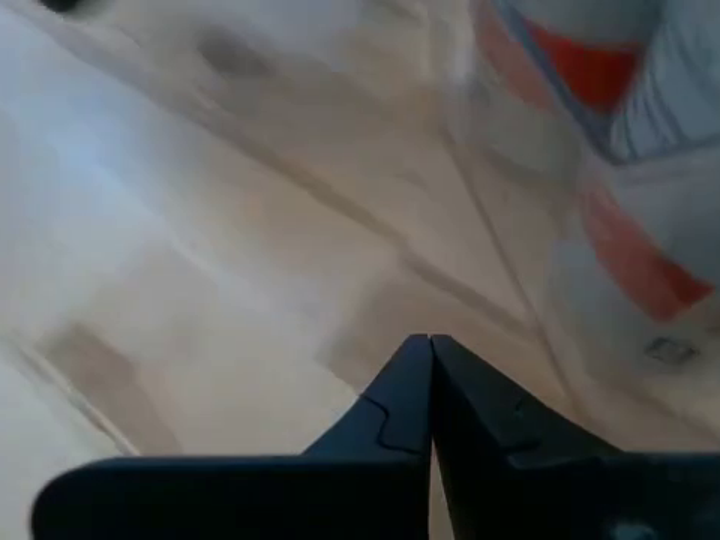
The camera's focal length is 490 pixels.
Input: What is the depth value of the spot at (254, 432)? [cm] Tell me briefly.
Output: From where the picture was taken, the spot at (254, 432) is about 12.3 centimeters away.
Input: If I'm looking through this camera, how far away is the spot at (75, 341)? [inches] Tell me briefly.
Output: The depth of the spot at (75, 341) is 5.5 inches.
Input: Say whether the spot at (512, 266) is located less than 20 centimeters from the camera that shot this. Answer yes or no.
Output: Yes
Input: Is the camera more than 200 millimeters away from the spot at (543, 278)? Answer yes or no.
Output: No
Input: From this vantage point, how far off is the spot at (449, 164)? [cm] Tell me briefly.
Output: Looking through the camera, the spot at (449, 164) is about 15.5 centimeters away.
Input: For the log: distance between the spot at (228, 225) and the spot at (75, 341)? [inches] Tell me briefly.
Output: The estimated distance from the spot at (75, 341) to the spot at (228, 225) is 2.1 inches.
